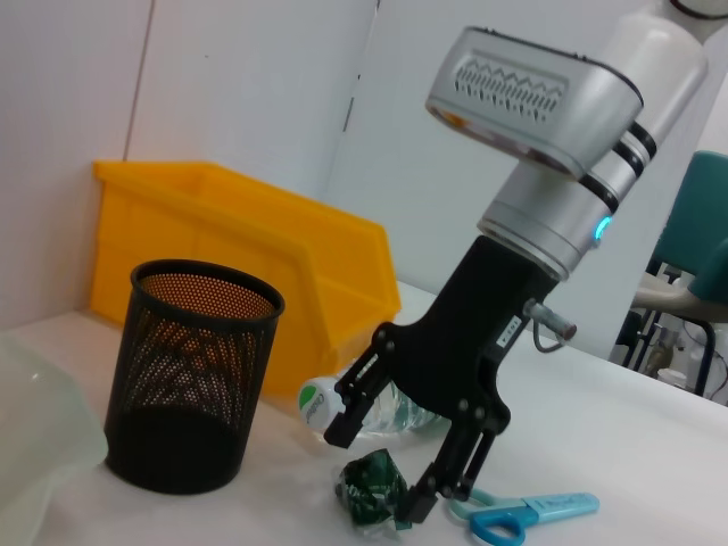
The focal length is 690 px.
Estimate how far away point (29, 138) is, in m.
0.439
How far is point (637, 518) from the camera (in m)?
0.479
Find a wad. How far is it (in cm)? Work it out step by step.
Location: (374, 491)
Opposite edges: (350, 513), (405, 481)
Size in pixels = sqrt((405 - 350)**2 + (513 - 481)**2) = 64 px
Actual size ~ 3.5 cm
Depth = focal length * actual size / size in pixels = 690 * 3.5 / 64 = 37.7 cm
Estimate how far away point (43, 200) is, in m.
0.469
